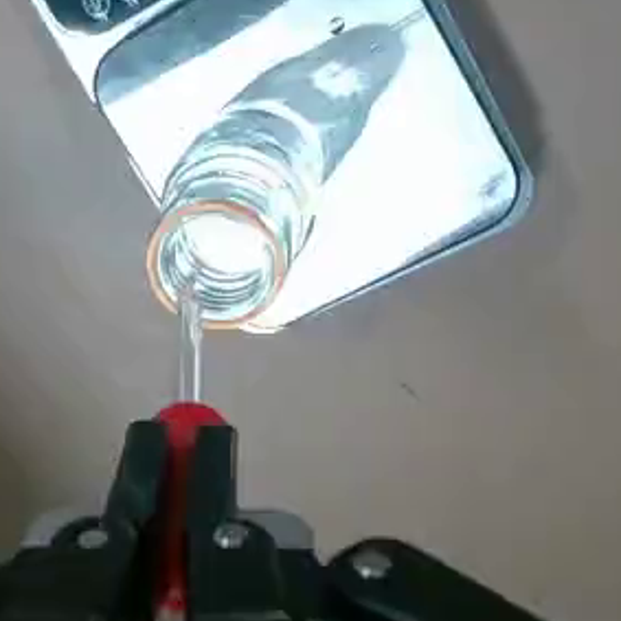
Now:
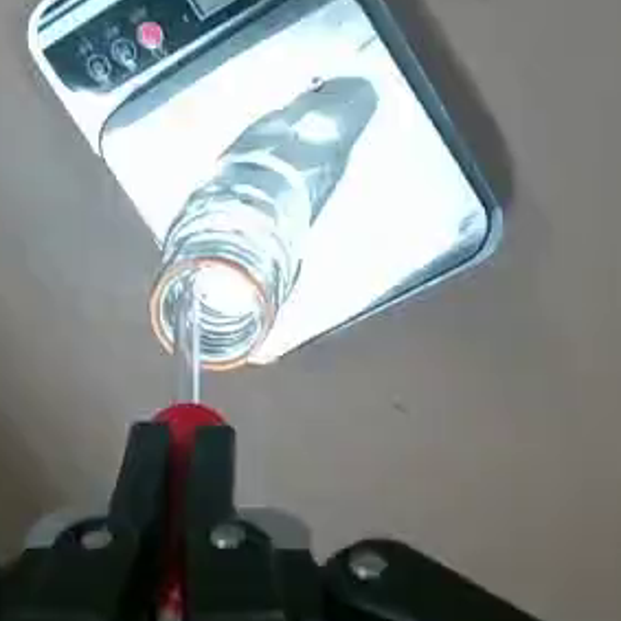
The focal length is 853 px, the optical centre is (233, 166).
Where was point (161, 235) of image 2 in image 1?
[159, 188]
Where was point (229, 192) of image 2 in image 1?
[238, 136]
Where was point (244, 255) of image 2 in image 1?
[254, 200]
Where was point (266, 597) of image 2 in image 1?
on the gripper
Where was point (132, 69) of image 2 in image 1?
[133, 5]
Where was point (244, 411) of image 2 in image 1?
[244, 390]
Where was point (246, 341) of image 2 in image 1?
[252, 299]
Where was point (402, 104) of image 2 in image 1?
[429, 51]
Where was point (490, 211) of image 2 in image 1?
[519, 173]
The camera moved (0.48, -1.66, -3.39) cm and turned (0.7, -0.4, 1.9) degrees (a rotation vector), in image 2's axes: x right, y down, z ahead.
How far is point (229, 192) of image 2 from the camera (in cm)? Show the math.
In image 1: (238, 136)
Lens distortion: small
With the camera's turn undone = (238, 136) rotated by (-0.7, 0.4, -1.9) degrees = (243, 146)
Parallax in y = 146 - 192 = -46 px
Pixels from centre = 146 - 166 = -20 px
Depth = (focal length * move down - pixels from centre * move ahead) / parallax = (853 * (-1.66) - (-20) * (-3.39)) / (-46) = (-1415.98 - 67.8) / (-46) = -1483.78 / (-46) = 32.3 cm
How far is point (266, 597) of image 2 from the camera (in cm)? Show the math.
In image 1: it moves with the camera, so can't triangulate
Depth by eye ~ 9.3 cm
